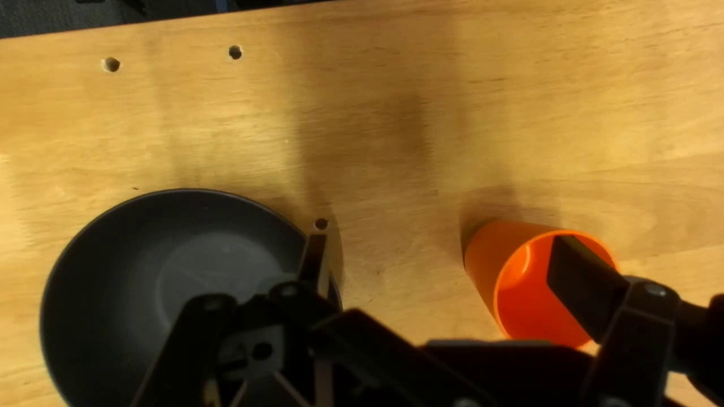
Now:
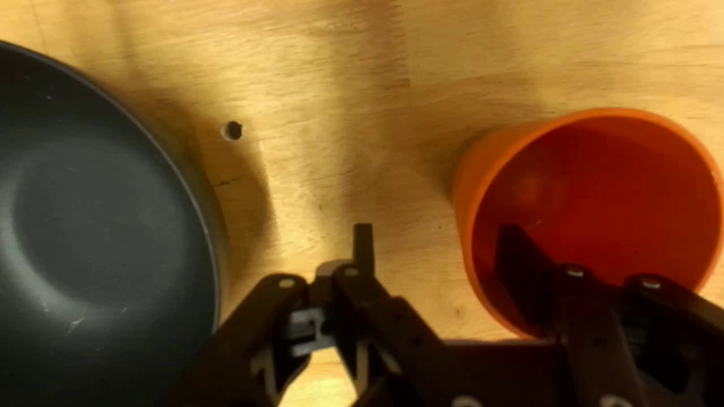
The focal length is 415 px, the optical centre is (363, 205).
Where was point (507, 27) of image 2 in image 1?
[496, 160]
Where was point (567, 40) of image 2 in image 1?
[532, 167]
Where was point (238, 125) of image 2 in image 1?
[325, 221]
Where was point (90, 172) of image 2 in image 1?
[220, 254]
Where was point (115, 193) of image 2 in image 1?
[236, 268]
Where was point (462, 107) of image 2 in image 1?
[470, 207]
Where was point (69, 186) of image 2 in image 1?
[204, 263]
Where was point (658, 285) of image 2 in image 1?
on the gripper
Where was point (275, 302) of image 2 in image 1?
on the gripper
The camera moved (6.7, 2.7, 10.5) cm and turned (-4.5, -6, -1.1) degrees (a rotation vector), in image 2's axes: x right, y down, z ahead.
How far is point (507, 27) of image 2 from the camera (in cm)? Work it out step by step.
Match in image 1: (496, 160)
Lens distortion: small
With the camera's turn undone = (496, 160) rotated by (4.5, 6, 1.1) degrees = (549, 127)
Shift in y = 127 - 27 = 100 px
Pixels from centre = 127 - 205 = -78 px
Depth = (focal length * move down - pixels from centre * move ahead) / shift = (415 * 2.7 - (-78) * 10.5) / 100 = (1120.5 - (-819)) / 100 = 1939.5 / 100 = 19.4 cm
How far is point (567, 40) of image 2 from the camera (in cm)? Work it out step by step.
Match in image 1: (532, 167)
Lens distortion: small
With the camera's turn undone = (532, 167) rotated by (4.5, 6, 1.1) degrees = (588, 135)
Shift in y = 135 - 40 = 95 px
Pixels from centre = 135 - 205 = -70 px
Depth = (focal length * move down - pixels from centre * move ahead) / shift = (415 * 2.7 - (-70) * 10.5) / 95 = (1120.5 - (-735)) / 95 = 1855.5 / 95 = 19.5 cm
